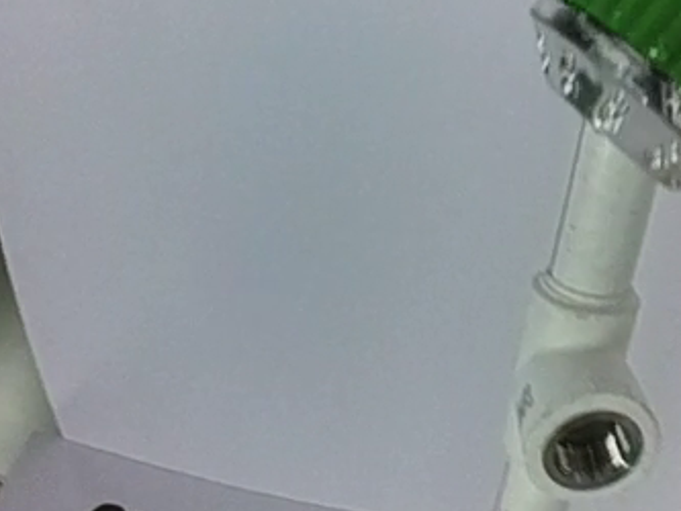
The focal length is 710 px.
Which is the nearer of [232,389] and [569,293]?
[569,293]

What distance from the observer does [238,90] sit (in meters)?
0.553

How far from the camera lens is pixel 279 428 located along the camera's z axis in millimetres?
800

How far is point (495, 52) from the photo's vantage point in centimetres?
48.3

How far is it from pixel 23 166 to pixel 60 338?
236mm

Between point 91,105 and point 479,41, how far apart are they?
345mm

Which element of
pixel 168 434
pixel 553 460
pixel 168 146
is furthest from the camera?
pixel 168 434

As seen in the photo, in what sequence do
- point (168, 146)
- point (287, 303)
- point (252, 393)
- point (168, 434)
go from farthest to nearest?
point (168, 434) → point (252, 393) → point (287, 303) → point (168, 146)

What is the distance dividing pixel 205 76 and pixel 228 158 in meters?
0.076

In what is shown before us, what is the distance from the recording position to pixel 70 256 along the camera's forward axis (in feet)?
2.355

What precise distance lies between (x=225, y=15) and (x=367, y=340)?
1.097 feet

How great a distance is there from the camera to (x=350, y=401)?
2.446 ft

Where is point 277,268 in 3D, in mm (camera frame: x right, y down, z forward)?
(-59, 13, 656)

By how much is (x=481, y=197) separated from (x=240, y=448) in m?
0.470

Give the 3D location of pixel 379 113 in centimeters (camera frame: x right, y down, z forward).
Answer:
(2.9, -10.9, 53.5)

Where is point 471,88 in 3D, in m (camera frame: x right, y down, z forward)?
(0.096, -0.123, 0.505)

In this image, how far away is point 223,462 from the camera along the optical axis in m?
0.874

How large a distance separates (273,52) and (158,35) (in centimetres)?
9.9

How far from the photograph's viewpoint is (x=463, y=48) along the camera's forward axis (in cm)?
48.7

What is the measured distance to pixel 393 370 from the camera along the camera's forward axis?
2.299ft

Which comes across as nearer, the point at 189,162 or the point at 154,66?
the point at 154,66

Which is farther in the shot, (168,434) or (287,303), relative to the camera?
(168,434)

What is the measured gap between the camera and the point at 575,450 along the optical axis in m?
0.176
